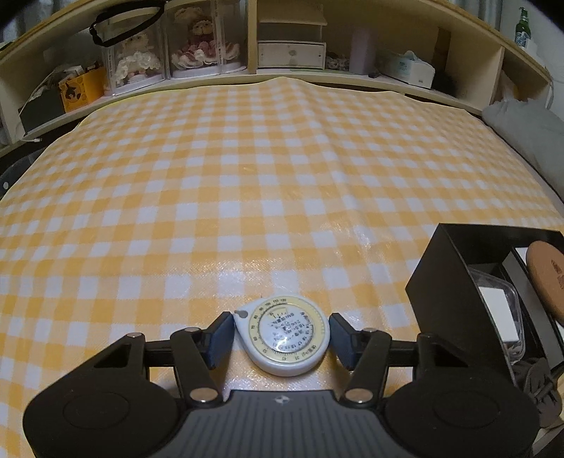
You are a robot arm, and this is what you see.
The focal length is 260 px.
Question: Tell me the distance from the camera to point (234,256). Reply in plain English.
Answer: Point (234,256) sits 20.1 centimetres from the camera.

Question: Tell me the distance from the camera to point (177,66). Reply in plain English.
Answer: Point (177,66) sits 46.8 centimetres from the camera.

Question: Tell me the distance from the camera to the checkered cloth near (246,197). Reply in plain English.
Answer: The checkered cloth near (246,197) sits 24.2 centimetres from the camera.

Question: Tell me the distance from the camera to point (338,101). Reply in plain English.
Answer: Point (338,101) sits 42.0 centimetres from the camera.

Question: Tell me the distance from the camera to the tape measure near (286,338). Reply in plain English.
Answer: The tape measure near (286,338) sits 14.7 centimetres from the camera.

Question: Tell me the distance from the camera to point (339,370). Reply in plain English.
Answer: Point (339,370) sits 14.9 centimetres from the camera.

